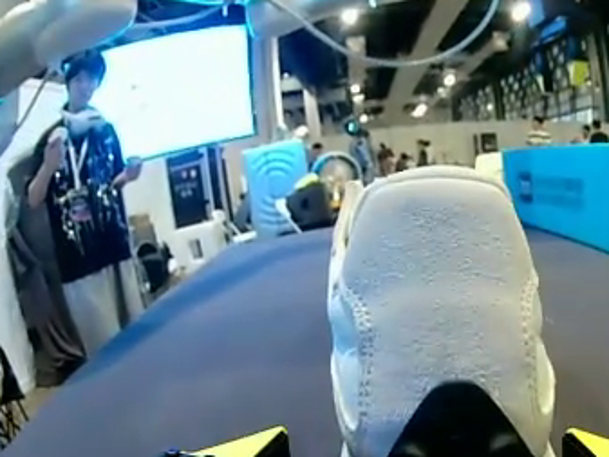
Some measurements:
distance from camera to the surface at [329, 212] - 111 in
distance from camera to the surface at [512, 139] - 237 in
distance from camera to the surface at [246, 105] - 76 in
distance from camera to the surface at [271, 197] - 128 in
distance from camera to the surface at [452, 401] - 3 in
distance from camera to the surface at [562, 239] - 18 in
